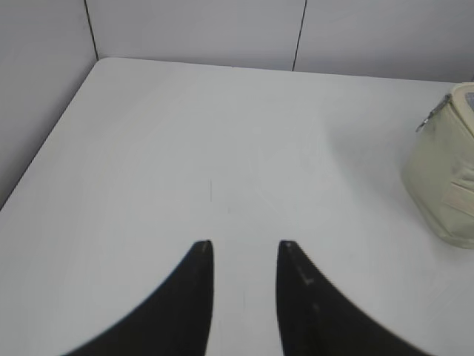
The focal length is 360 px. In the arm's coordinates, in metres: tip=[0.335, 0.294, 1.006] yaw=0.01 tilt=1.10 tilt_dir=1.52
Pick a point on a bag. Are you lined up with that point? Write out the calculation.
Bag: pixel (444, 186)
Spot straight below the gripper: below the picture
Gap right in the picture ≈ 0.246 m
Gap up in the picture ≈ 0.203 m
Picture right, in the arm's axes = (cos(yaw), sin(yaw)) = (cos(0.01), sin(0.01)) = (1.000, 0.010)
Picture up, in the arm's axes = (-sin(yaw), cos(yaw)) = (-0.010, 1.000)
Move = gap right · picture right + gap up · picture up = 0.246 · (1.000, 0.010) + 0.203 · (-0.010, 1.000) = (0.244, 0.205) m
Goal = tip + move = (0.335, 0.294) + (0.244, 0.205) = (0.579, 0.499) m
Distance to move = √(0.244² + 0.205²) = 0.319 m
Lined up (within 0.02 m)? 0.319 ≥ 0.02, so no
